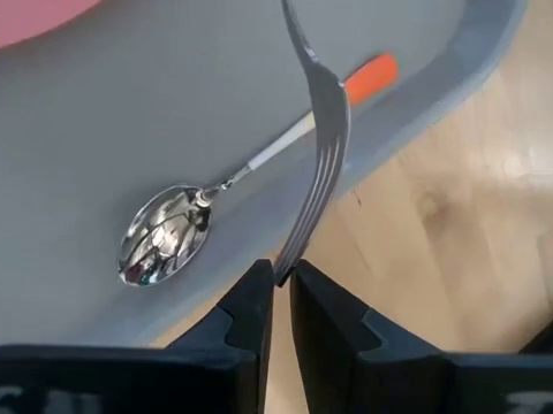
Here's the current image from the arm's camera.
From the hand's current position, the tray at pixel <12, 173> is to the left.
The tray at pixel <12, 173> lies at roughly 150 mm from the camera.
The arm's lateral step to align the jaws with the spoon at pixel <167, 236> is 46 mm left.
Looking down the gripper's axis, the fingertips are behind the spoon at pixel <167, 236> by 62 mm.
